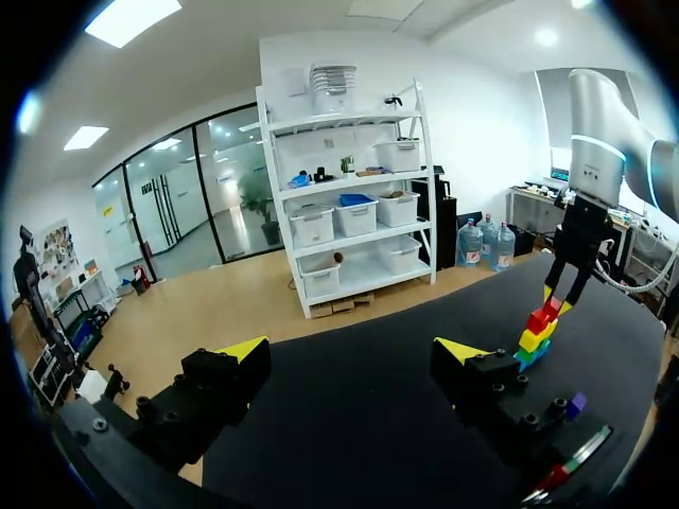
**Can you tell how far pixel 482,180 is from the camera?**
The depth of pixel 482,180 is 2.18 m.

**what's the gap in depth from pixel 188,334 to pixel 176,305**
Seen from the camera, pixel 176,305 lies further off than pixel 188,334 by about 0.45 m.

**Is pixel 504,198 nearer the camera than pixel 434,168 is? Write 1 for yes and 0 for no.**
0

**what is distance of pixel 344,168 to the camera**
The depth at pixel 344,168 is 1.54 m.

